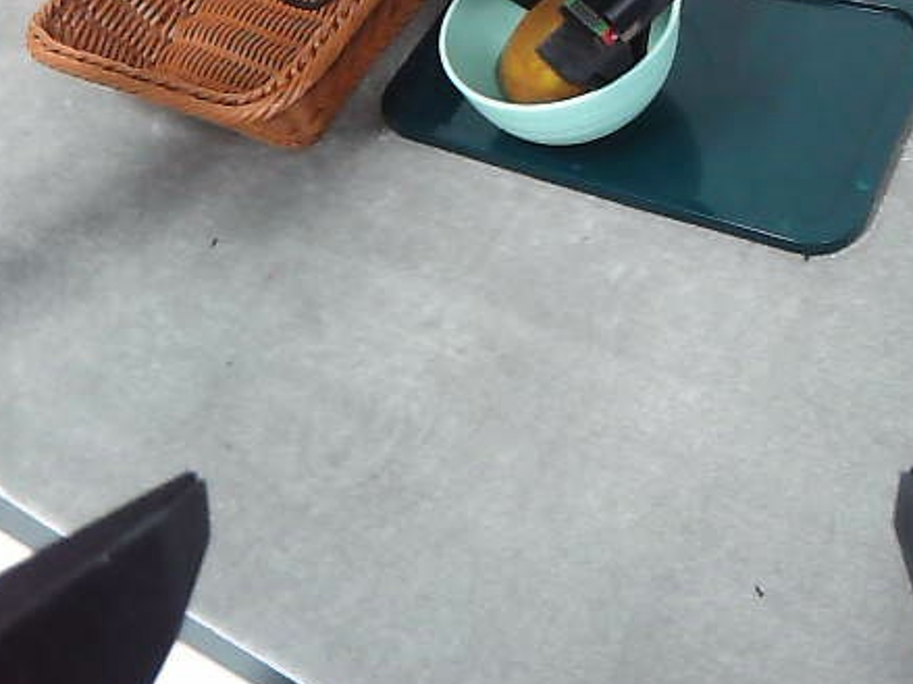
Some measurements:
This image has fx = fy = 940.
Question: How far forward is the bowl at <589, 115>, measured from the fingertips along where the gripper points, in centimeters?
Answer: 32.5 cm.

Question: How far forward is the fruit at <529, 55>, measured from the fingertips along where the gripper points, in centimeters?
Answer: 36.2 cm.

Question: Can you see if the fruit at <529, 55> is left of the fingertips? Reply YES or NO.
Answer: YES.

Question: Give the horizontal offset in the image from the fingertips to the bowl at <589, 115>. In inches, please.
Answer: Right by 0.7 in.

